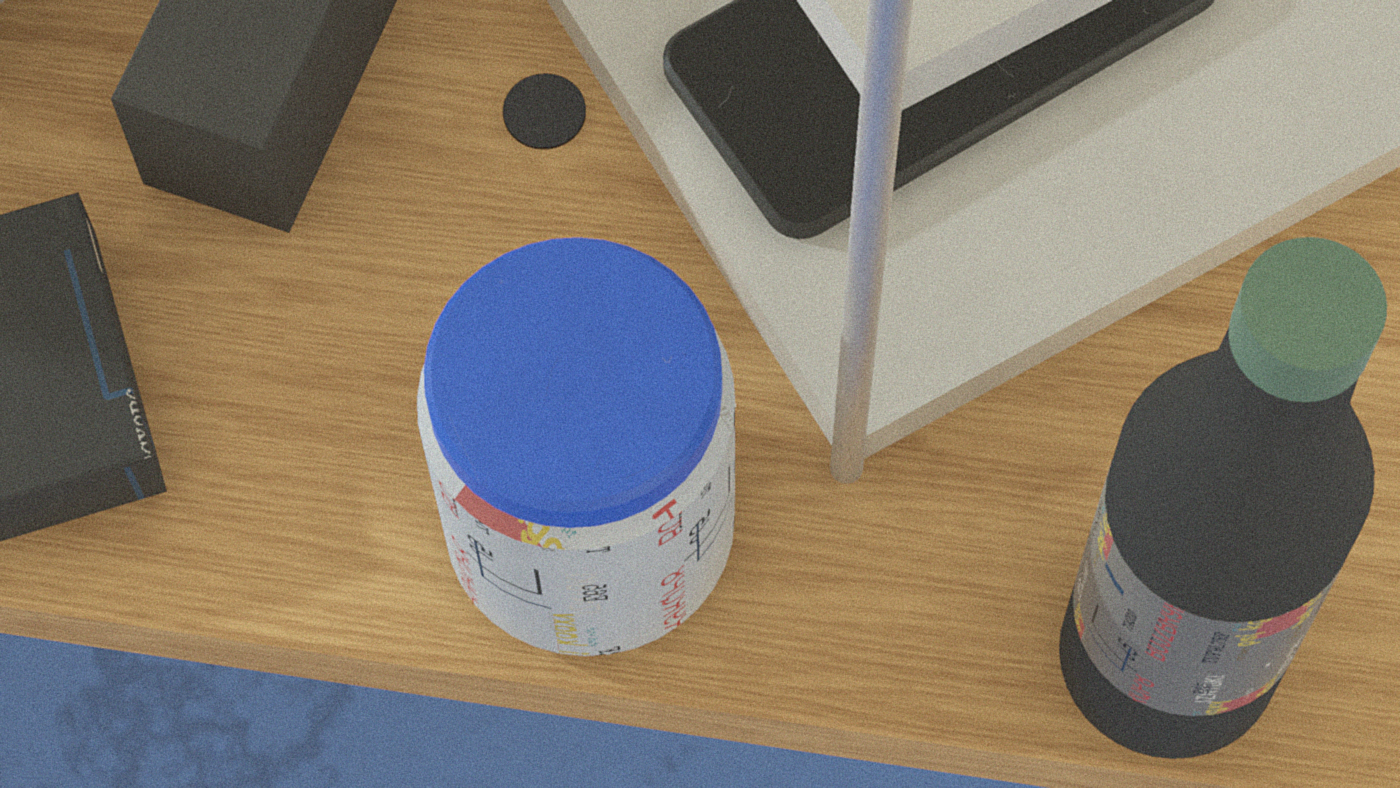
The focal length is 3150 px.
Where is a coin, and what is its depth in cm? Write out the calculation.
Location: (544, 111)
Edges: (503, 111), (585, 111)
Size in pixels = 585 - 503 = 82 px
Real size ≈ 2.4 cm
Distance from the camera = focal length * real size / size in pixels = 3150 * 2.4 / 82 = 92.2 cm
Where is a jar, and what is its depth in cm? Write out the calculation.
Location: (581, 445)
Edges: (432, 481), (734, 410)
Size in pixels = sqrt((734 - 432)^2 + (481 - 410)^2) = 310 px
Real size ≈ 7.7 cm
Distance from the camera = focal length * real size / size in pixels = 3150 * 7.7 / 310 = 78.2 cm
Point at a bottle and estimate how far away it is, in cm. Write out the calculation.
Location: (1228, 511)
Edges: (1119, 438), (1348, 553)
Size in pixels = sqrt((1348 - 1119)^2 + (553 - 438)^2) = 256 px
Real size ≈ 5.8 cm
Distance from the camera = focal length * real size / size in pixels = 3150 * 5.8 / 256 = 71.4 cm
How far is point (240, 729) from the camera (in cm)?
163.4
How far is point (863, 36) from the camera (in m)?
0.678
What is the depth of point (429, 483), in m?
0.880
